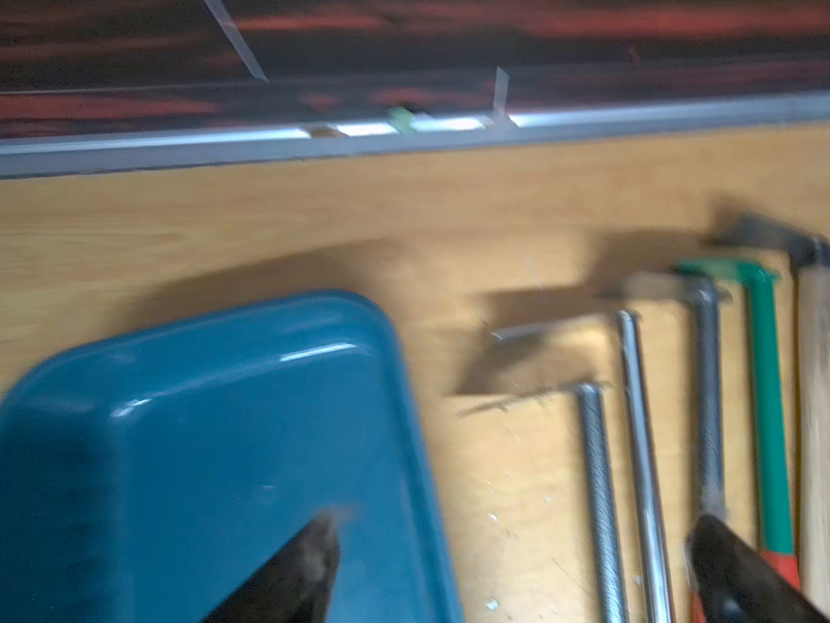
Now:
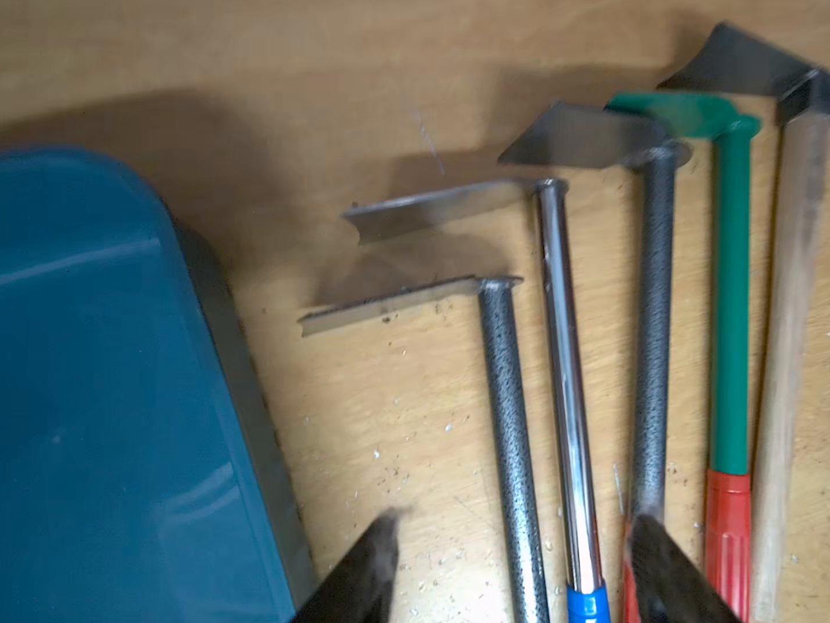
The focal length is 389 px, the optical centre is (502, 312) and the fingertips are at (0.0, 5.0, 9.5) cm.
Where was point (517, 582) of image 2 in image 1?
out of view
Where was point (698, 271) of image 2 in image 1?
[739, 382]
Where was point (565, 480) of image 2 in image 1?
[645, 549]
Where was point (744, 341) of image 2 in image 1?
[781, 441]
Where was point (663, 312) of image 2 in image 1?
[716, 414]
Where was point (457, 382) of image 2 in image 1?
[555, 461]
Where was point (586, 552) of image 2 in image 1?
[663, 613]
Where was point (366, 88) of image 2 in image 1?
[494, 242]
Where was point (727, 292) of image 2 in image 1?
[764, 400]
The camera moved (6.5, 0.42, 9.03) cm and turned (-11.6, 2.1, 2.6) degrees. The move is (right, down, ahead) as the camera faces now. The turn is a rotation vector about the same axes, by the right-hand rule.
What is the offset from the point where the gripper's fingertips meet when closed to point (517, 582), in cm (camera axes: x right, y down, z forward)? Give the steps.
In image 1: out of view, so can't triangulate
Depth by eye ~ 22.9 cm
Right of the camera ~ 0.9 cm
Down from the camera ~ 14.9 cm
From the fingertips = (right, down, depth) - fingertips = (0.9, 14.9, 22.9) - (0.0, 5.0, 9.5) = (0.9, 9.9, 13.4) cm
Between the fingers? no
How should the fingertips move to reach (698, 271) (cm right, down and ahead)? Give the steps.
In image 1: (739, 382)
Lens distortion: small, but non-square pixels can throw off triangulation
Depth by eye ~ 28.0 cm
Right of the camera ~ 14.1 cm
Down from the camera ~ -2.8 cm
From the fingertips = (right, down, depth) - fingertips = (14.1, -2.8, 28.0) - (0.0, 5.0, 9.5) = (14.1, -7.8, 18.5) cm
Between the fingers? no
